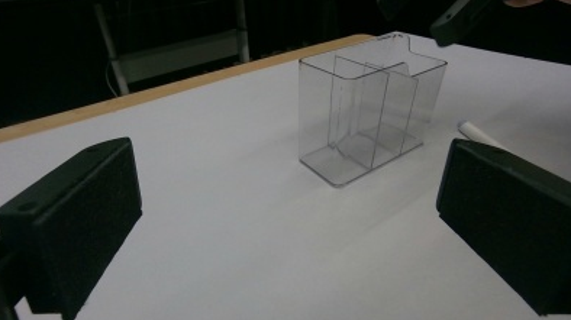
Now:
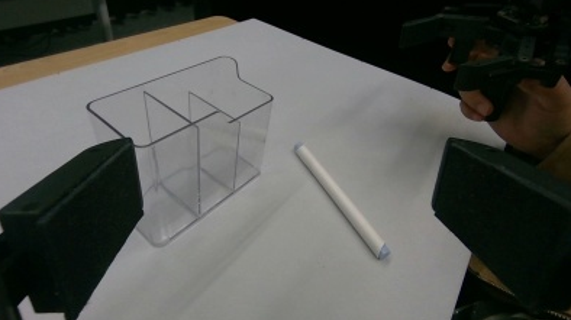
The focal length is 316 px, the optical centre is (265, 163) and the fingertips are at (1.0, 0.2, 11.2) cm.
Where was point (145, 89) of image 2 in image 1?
[337, 53]
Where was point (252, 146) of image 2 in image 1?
[416, 124]
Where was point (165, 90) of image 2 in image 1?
[352, 56]
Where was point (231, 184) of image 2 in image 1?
[397, 149]
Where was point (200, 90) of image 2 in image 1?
[374, 63]
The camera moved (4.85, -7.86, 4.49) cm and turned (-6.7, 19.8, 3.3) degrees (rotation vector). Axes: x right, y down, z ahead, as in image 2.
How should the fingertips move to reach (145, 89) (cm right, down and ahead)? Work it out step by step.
In image 1: (337, 53)
Lens distortion: small
Corrected for the turn = (337, 53) rotated by (6.7, -19.8, -3.3) degrees = (219, 10)
Disparity in y = 10 − 89 = -79 px
Pixels from centre = 10 − 163 = -153 px
Depth = (focal length × move down − pixels from centre × move ahead) / disparity = (316 × (-7.86) − (-153) × 4.49) / (-79) = (-2483.76 − (-686.97)) / (-79) = -1796.79 / (-79) = 22.7 cm
Right of the camera = (x − centre x) × depth / focal length = (145 − 265) × 22.7 / 316 = -8.6 cm
Down from the camera = (y − centre y) × depth / focal length = (89 − 163) × 22.7 / 316 = -5.3 cm
From the fingertips = (right, down, depth) − fingertips = (-8.6, -5.3, 22.7) − (1.0, 0.2, 11.2) = (-9.6, -5.5, 11.5) cm
Would the fingertips close on that exact spot? no
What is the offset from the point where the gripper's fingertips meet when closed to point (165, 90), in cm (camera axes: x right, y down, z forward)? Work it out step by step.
In image 1: (352, 56)
Lens distortion: small
Corrected for the turn = (352, 56) rotated by (6.7, -19.8, -3.3) degrees = (235, 15)
Disparity in y = 15 − 90 = -75 px
Pixels from centre = 15 − 163 = -148 px
Depth = (focal length × move down − pixels from centre × move ahead) / disparity = (316 × (-7.86) − (-148) × 4.49) / (-75) = (-2483.76 − (-664.52)) / (-75) = -1819.24 / (-75) = 24.3 cm
Right of the camera = (x − centre x) × depth / focal length = (165 − 265) × 24.3 / 316 = -7.7 cm
Down from the camera = (y − centre y) × depth / focal length = (90 − 163) × 24.3 / 316 = -5.6 cm
From the fingertips = (right, down, depth) − fingertips = (-7.7, -5.6, 24.3) − (1.0, 0.2, 11.2) = (-8.7, -5.8, 13.1) cm
Would the fingertips close on that exact spot? no
